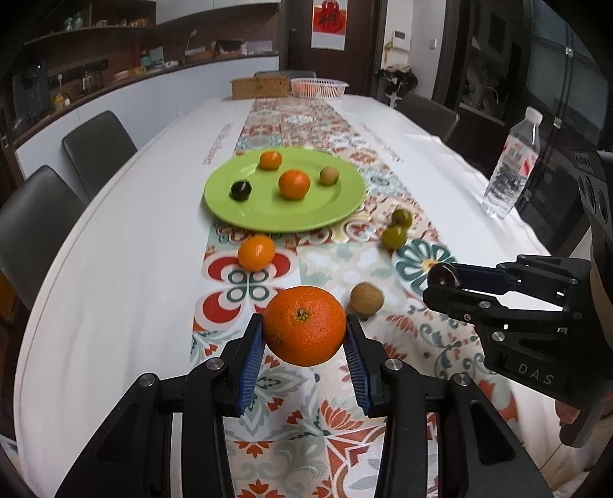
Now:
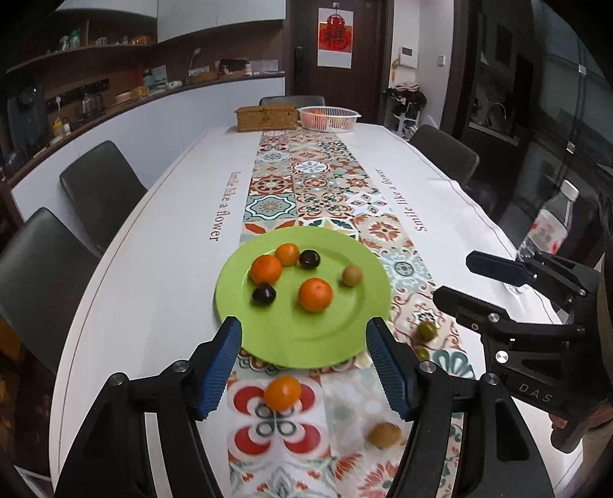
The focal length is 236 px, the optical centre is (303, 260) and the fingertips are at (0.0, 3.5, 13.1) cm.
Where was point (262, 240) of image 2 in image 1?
[249, 157]
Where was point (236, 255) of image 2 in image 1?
[224, 167]
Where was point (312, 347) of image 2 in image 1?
[288, 219]
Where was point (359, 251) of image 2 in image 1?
[337, 162]
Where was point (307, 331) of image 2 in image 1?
[284, 212]
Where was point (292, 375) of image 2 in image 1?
[267, 238]
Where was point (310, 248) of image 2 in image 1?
[292, 161]
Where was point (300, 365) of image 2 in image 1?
[276, 229]
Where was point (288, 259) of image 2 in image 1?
[271, 163]
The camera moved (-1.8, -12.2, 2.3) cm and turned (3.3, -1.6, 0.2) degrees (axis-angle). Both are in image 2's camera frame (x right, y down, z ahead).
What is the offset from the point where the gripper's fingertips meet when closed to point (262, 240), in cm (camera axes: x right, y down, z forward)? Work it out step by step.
In image 1: (249, 157)
Lens distortion: too large to triangulate
Depth: about 34.8 cm
Right of the camera = (x - centre x) * depth / focal length = (262 - 303) * 34.8 / 236 = -6.0 cm
Down from the camera = (y - centre y) * depth / focal length = (240 - 260) * 34.8 / 236 = -2.9 cm
From the fingertips = (right, down, depth) - fingertips = (-6.0, -2.9, 34.8) - (0.0, 3.5, 13.1) = (-6.0, -6.4, 21.7) cm
If I closed now, would that point be between the fingertips? no
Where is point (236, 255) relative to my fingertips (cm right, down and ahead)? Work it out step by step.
In image 1: (224, 167)
Lens distortion: too large to triangulate
Depth: about 32.2 cm
Right of the camera: about -9.4 cm
Down from the camera: about -0.6 cm
From the fingertips = (right, down, depth) - fingertips = (-9.4, -0.6, 32.2) - (0.0, 3.5, 13.1) = (-9.4, -4.1, 19.1) cm
If I closed now, would that point be between the fingertips? no
